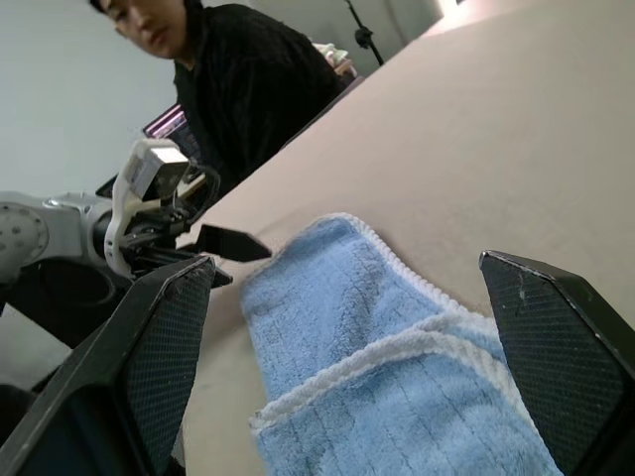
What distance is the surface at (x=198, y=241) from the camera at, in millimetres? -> About 348 millimetres.
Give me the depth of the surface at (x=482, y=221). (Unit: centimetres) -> About 23.2 centimetres.
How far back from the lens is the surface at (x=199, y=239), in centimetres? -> About 34.9 centimetres.
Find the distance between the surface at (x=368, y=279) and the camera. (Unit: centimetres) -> About 23.9 centimetres.
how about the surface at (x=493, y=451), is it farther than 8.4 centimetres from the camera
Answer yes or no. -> Yes.
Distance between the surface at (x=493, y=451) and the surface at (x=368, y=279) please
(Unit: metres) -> About 0.124 metres.
